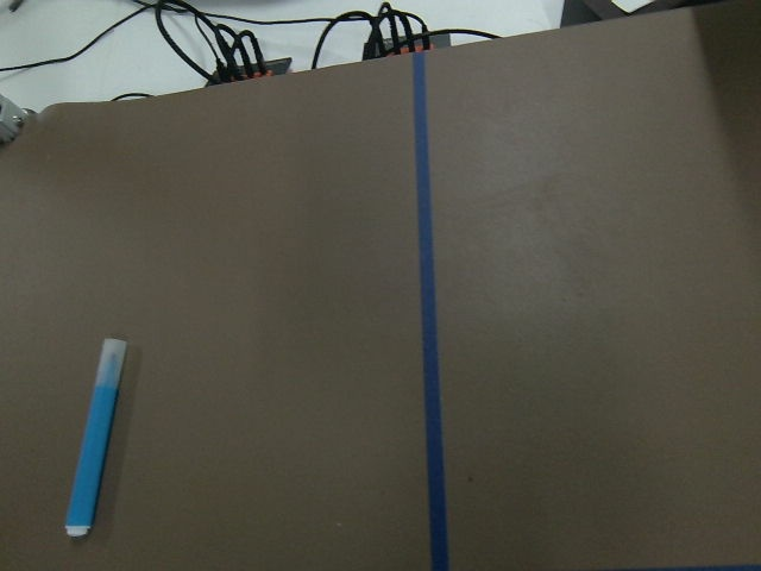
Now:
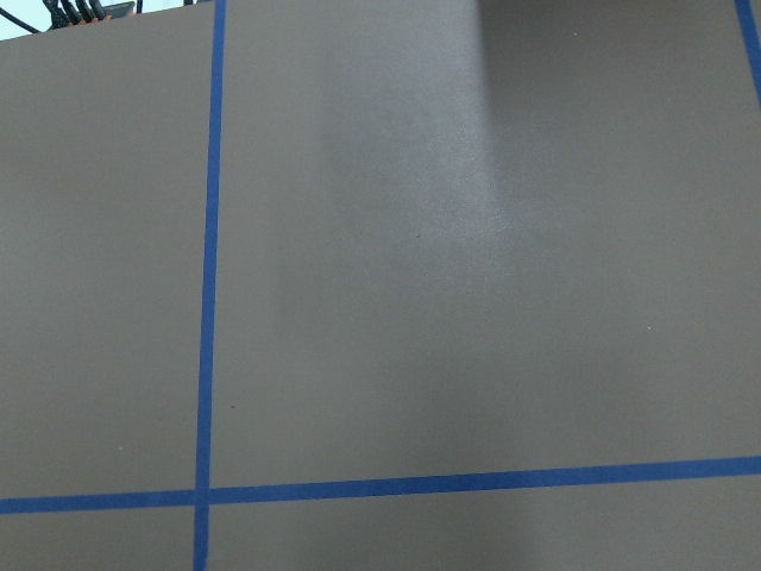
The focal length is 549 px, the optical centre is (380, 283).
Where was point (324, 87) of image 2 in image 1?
[535, 141]
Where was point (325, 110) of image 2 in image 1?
[539, 164]
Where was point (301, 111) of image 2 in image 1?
[512, 165]
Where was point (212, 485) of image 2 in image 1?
[451, 569]
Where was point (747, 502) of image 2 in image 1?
out of view
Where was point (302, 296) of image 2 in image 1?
[536, 358]
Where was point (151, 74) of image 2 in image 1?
[346, 128]
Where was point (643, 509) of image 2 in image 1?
out of view
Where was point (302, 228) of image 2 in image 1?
[528, 285]
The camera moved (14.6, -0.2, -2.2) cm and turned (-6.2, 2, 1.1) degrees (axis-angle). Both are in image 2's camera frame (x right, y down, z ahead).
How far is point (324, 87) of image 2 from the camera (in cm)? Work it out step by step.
Match in image 1: (535, 141)
Lens distortion: small
Corrected for the turn = (535, 141) rotated by (6.2, -2, -1.1) degrees = (516, 74)
Disparity in x = 516 - 324 = 192 px
Pixels from centre = 516 - 380 = 136 px
Depth = (focal length * move right - pixels from centre * move ahead) / disparity = (549 * 14.6 - 136 * (-2.2)) / 192 = (8015.4 - (-299.2)) / 192 = 8314.6 / 192 = 43.3 cm
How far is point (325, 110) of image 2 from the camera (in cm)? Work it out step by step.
Match in image 1: (539, 164)
Lens distortion: small
Corrected for the turn = (539, 164) rotated by (6.2, -2, -1.1) degrees = (520, 99)
Disparity in x = 520 - 325 = 195 px
Pixels from centre = 520 - 380 = 140 px
Depth = (focal length * move right - pixels from centre * move ahead) / disparity = (549 * 14.6 - 140 * (-2.2)) / 195 = (8015.4 - (-308)) / 195 = 8323.4 / 195 = 42.7 cm
